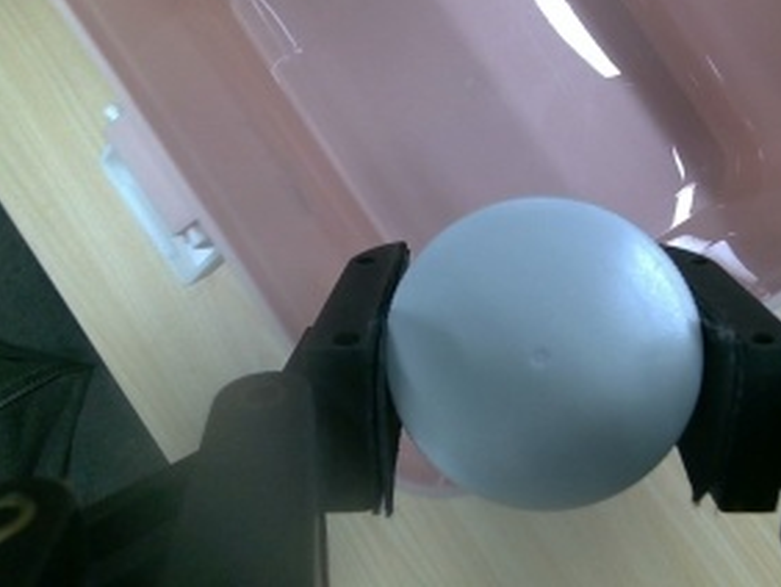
[request] Planning a pinch grasp on the smooth pale blue-white ball: how wide is it, in inches? Tell me briefly.
[reply] About 1.6 inches.
[request] how far away is the smooth pale blue-white ball from the camera in this shot
Answer in inches. Tell me briefly.
[reply] The camera is 3.0 inches from the smooth pale blue-white ball.
